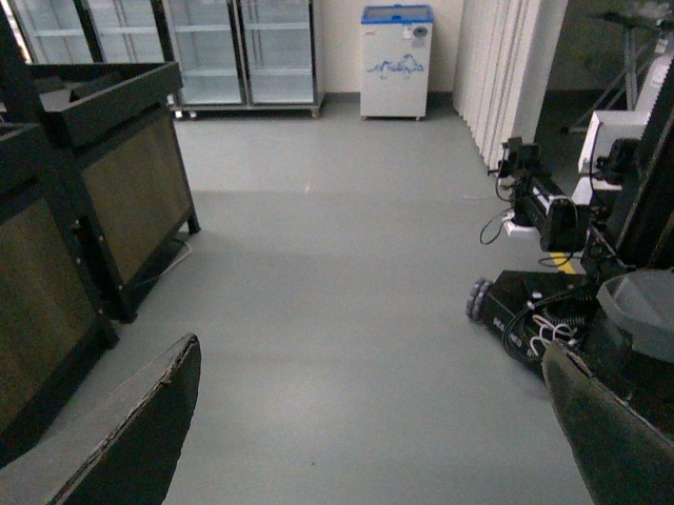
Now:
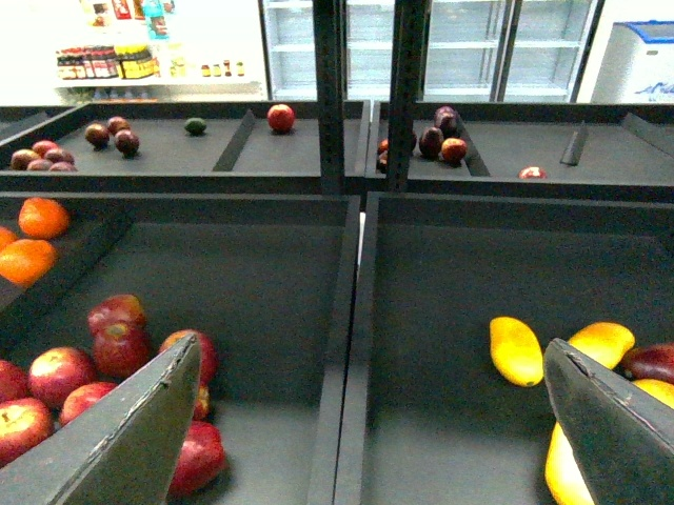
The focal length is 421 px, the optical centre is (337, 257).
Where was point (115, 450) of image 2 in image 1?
on the gripper
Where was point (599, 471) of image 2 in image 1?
on the gripper
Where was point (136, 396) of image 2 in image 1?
on the gripper
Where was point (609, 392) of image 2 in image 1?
on the gripper
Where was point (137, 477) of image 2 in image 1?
on the gripper
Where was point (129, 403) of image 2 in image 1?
on the gripper
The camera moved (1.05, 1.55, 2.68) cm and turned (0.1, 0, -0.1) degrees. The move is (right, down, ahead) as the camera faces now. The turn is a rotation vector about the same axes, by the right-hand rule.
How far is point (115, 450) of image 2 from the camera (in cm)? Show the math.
Same point in image 1: it moves with the camera, so can't triangulate
Depth by eye ≈ 6.7 cm
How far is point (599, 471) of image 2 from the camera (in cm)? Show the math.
Same point in image 1: it moves with the camera, so can't triangulate
Depth by eye ≈ 8.3 cm
